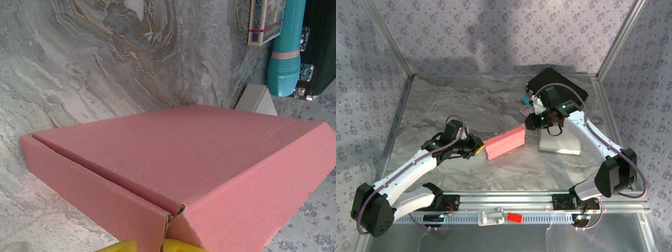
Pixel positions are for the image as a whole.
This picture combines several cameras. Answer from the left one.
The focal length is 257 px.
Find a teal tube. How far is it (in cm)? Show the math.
Pixel: (286, 46)
Endpoints: (273, 47), (299, 49)
Apparent span = √((299 - 273)² + (49 - 47)²) = 26 px
Physical span ≈ 3.6 cm
Depth = focal length × physical span / apparent span = 257 × 3.6 / 26 = 35.6 cm
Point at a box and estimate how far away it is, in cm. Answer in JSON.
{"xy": [193, 157], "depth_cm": 13.5}
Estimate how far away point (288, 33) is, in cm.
35.0
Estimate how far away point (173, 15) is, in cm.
22.7
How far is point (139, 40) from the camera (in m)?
0.210
